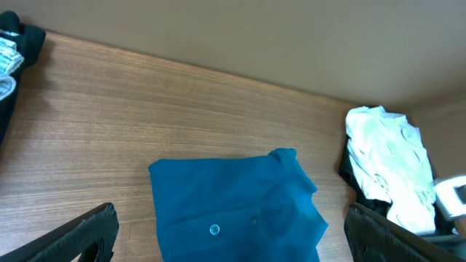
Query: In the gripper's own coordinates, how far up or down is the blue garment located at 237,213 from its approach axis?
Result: Down 200 mm
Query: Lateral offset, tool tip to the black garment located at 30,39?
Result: Left 272 mm
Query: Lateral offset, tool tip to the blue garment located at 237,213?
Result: Right 6 mm
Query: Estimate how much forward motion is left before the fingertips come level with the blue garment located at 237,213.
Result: 199 mm
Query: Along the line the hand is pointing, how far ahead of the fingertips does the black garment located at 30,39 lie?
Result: 264 mm
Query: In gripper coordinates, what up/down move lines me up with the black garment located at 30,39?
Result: Up 45 mm
